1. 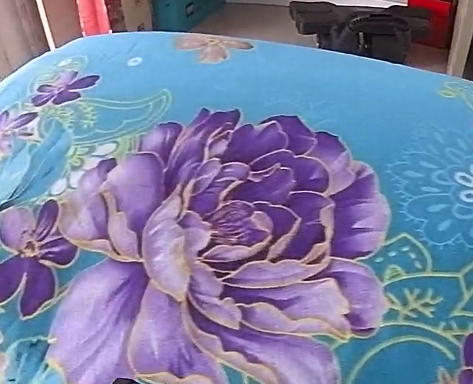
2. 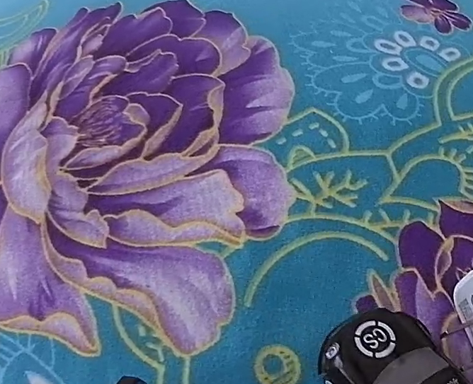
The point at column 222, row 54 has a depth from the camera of 21.0 cm.
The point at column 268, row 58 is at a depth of 20.5 cm.
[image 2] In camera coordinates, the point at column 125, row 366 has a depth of 12.6 cm.
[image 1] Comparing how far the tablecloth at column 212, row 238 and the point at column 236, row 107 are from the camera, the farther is the point at column 236, row 107.
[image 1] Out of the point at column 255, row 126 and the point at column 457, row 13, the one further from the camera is the point at column 457, row 13.
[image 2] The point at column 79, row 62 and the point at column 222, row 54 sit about 7.8 cm from each other.
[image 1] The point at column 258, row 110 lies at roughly 31.2 cm from the camera.
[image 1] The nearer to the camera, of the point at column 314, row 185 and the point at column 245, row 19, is the point at column 314, row 185.
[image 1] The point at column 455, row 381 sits 15.9 cm from the camera.
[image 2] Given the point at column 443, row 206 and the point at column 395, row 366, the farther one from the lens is the point at column 443, row 206.
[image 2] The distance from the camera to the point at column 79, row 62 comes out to 21.8 cm.
